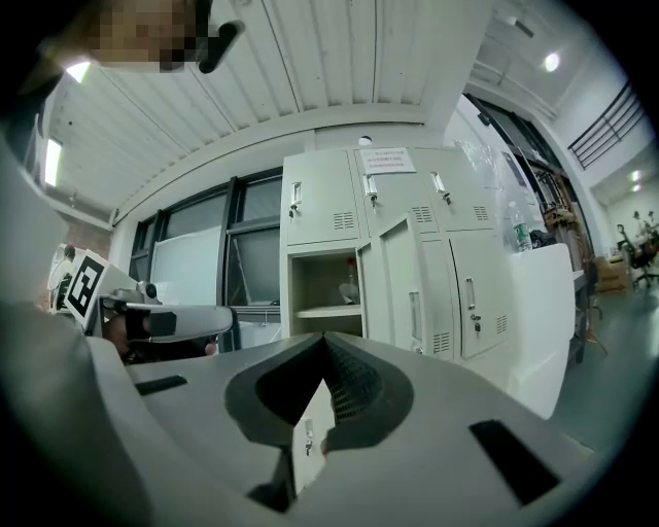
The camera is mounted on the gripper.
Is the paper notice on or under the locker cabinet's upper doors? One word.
On
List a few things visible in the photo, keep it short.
Lockers, keys, windows, gripper, office chair
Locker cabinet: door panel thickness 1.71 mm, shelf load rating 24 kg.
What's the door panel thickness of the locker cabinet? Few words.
1.71 mm
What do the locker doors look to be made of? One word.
Metal
how far between the lockers at (413,257) and the point at (387,161)
Roughly 51.3 centimetres.
Find the distance between the lockers at (413,257) and the camera.
Close to 26.7 centimetres.
